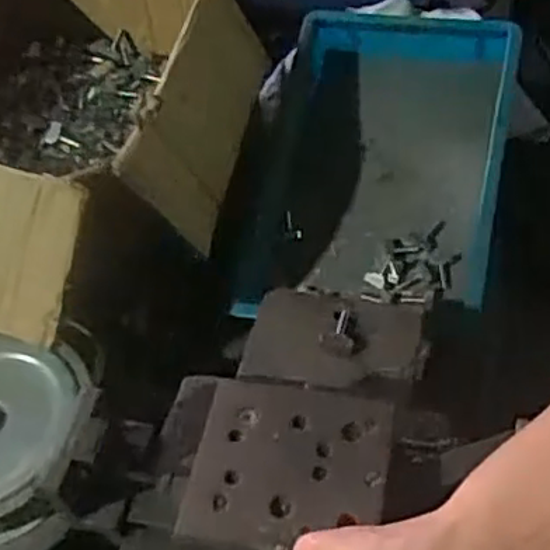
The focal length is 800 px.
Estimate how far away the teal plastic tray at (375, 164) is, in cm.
85.4
